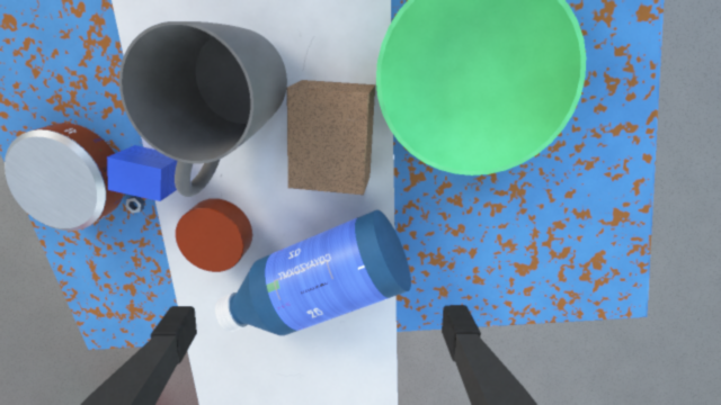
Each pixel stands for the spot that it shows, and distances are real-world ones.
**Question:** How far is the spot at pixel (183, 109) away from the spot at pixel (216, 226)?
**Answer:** 9.7 cm

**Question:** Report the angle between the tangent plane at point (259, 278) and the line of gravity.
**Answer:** 35 degrees

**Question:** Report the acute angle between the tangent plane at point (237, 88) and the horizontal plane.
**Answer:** 0 degrees

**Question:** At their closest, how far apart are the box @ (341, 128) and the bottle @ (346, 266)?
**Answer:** 1.8 cm

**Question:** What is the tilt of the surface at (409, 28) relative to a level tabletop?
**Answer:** 51 degrees

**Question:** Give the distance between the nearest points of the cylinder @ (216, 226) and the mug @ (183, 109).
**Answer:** 2.9 cm

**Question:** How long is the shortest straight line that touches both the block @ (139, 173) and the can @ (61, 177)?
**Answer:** 0.7 cm

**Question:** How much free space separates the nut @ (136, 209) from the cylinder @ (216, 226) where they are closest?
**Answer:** 4.0 cm

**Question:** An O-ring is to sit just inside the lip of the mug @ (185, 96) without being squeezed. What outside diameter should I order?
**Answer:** 7.8 cm

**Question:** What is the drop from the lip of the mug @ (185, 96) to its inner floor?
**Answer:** 8.5 cm

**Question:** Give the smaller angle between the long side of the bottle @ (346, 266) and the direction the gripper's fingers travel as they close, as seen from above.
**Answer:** 28 degrees

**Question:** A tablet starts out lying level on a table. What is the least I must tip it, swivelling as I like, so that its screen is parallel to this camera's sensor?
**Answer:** 23 degrees

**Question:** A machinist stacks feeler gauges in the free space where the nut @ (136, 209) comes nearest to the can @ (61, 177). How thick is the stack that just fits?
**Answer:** 0.5 cm

